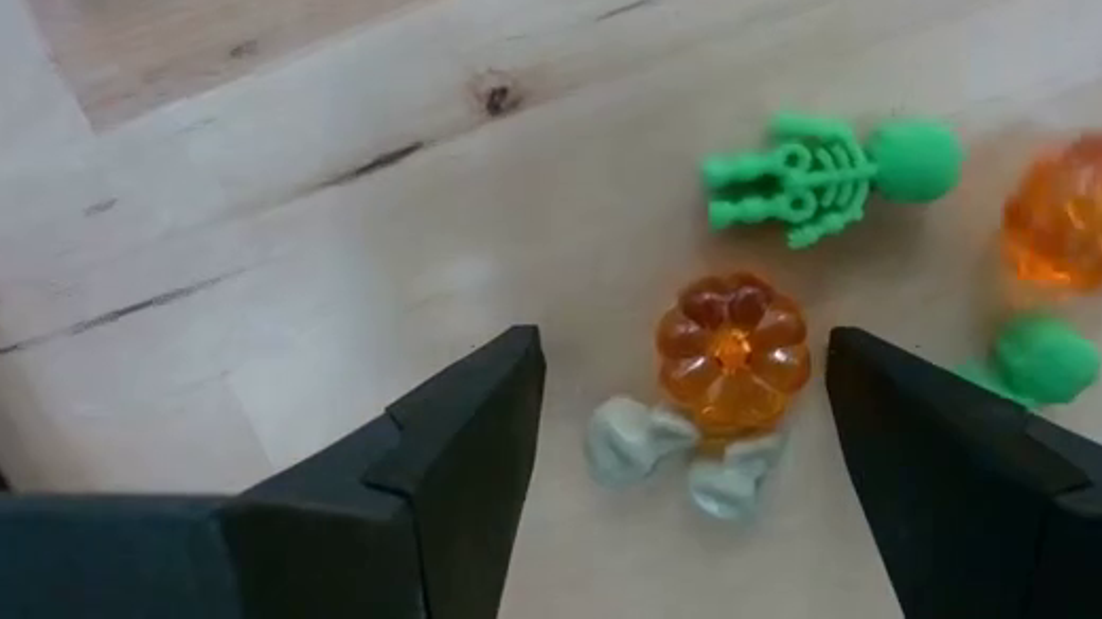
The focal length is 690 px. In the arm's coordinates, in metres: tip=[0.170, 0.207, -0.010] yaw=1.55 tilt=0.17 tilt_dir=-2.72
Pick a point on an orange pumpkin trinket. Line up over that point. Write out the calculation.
Orange pumpkin trinket: pixel (732, 352)
Spot straight below the gripper: (695, 362)
Gap right in the image ≈ 0.005 m
Gap up in the image ≈ 0.003 m
Image right, in the arm's axes = (cos(yaw), sin(yaw)) = (cos(1.55), sin(1.55)) = (0.021, 1.000)
Image up, in the arm's axes = (-sin(yaw), cos(yaw)) = (-1.000, 0.021)
Move = gap right * image right + gap up * image up = 0.005 * (0.021, 1.000) + 0.003 * (-1.000, 0.021) = (-0.003, 0.005) m
Target = tip + move = (0.170, 0.207) + (-0.003, 0.005) = (0.167, 0.212) m
Length of the move = sqrt((-0.003)^2 + 0.005^2) = 0.006 m
Lined up to begin with (within 0.02 m)? 0.006 < 0.02, so yes
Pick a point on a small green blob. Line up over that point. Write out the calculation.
Small green blob: pixel (1047, 359)
Spot straight below the gripper: (695, 362)
Gap right in the image ≈ 0.052 m
Gap up in the image ≈ 0.004 m
Image right, in the arm's axes = (cos(yaw), sin(yaw)) = (cos(1.55), sin(1.55)) = (0.021, 1.000)
Image up, in the arm's axes = (-sin(yaw), cos(yaw)) = (-1.000, 0.021)
Move = gap right * image right + gap up * image up = 0.052 * (0.021, 1.000) + 0.004 * (-1.000, 0.021) = (-0.003, 0.052) m
Target = tip + move = (0.170, 0.207) + (-0.003, 0.052) = (0.167, 0.259) m
Length of the move = sqrt((-0.003)^2 + 0.052^2) = 0.052 m
Lined up to begin with (within 0.02 m)? 0.052 >= 0.02, so no
